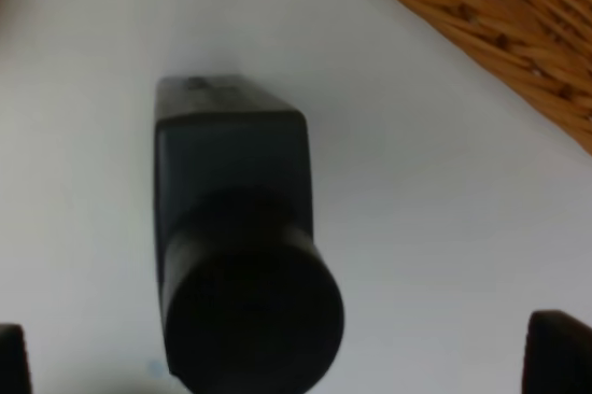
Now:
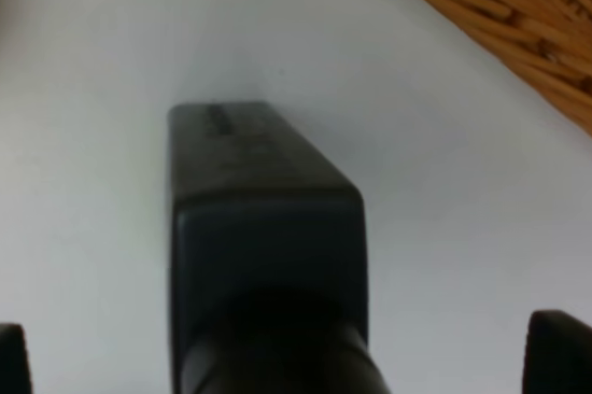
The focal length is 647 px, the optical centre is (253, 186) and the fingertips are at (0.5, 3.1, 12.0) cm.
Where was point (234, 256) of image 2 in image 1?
[204, 165]
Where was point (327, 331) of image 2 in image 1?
[278, 224]
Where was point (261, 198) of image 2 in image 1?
[224, 119]
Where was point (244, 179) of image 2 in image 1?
[212, 108]
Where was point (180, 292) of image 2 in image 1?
[161, 193]
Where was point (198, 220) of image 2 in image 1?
[175, 136]
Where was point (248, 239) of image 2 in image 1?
[215, 151]
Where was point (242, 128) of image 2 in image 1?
[217, 87]
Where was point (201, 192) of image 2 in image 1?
[177, 115]
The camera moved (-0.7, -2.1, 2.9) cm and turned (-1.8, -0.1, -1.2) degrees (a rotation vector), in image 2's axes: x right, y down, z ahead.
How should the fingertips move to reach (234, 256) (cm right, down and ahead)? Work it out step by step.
Match in image 1: (204, 165)
Lens distortion: small
Without the rotation = (204, 165) rotated by (1.8, 0.1, 1.2) degrees = (206, 144)
Disparity in y = 144 - 256 = -112 px
Pixels from centre = 144 - 186 = -42 px
Depth = (focal length × move down - pixels from centre × move ahead) / disparity = (647 × (-2.1) - (-42) × 2.9) / (-112) = (-1358.7 - (-121.8)) / (-112) = -1236.9 / (-112) = 11.0 cm
Right of the camera = (x - centre x) × depth / focal length = (234 - 253) × 11.0 / 647 = -0.3 cm
Down from the camera = (y - centre y) × depth / focal length = (256 - 186) × 11.0 / 647 = 1.2 cm
From the fingertips = (right, down, depth) - fingertips = (-0.3, 1.2, 11.0) - (0.5, 3.1, 12.0) = (-0.8, -1.9, -1.0) cm
Between the fingers? no
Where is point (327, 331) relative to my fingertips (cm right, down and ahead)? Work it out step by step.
Match in image 1: (278, 224)
Lens distortion: small
Without the rotation = (278, 224) rotated by (1.8, 0.1, 1.2) degrees = (279, 204)
Disparity in y = 204 - 331 = -127 px
Pixels from centre = 204 - 186 = 18 px
Depth = (focal length × move down - pixels from centre × move ahead) / disparity = (647 × (-2.1) - 18 × 2.9) / (-127) = (-1358.7 - 52.2) / (-127) = -1410.9 / (-127) = 11.1 cm
Right of the camera = (x - centre x) × depth / focal length = (327 - 253) × 11.1 / 647 = 1.3 cm
Down from the camera = (y - centre y) × depth / focal length = (331 - 186) × 11.1 / 647 = 2.5 cm
From the fingertips = (right, down, depth) - fingertips = (1.3, 2.5, 11.1) - (0.5, 3.1, 12.0) = (0.8, -0.6, -0.9) cm
Between the fingers? yes
